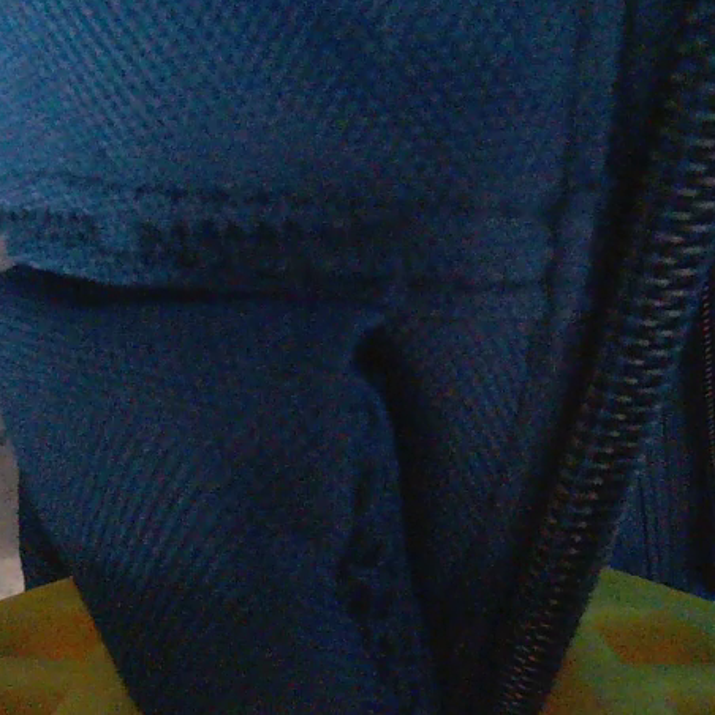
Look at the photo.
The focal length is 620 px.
**Question:** side-to-side offset of the zipper teeth at (712, 462) from fingertips
Roughly is fine.
**Answer:** right 3 in

**Question:** Would a 3 in advance of the TCP along its approach vector fall short of the zipper teeth at (712, 462)? (Y/N)
**Answer:** N

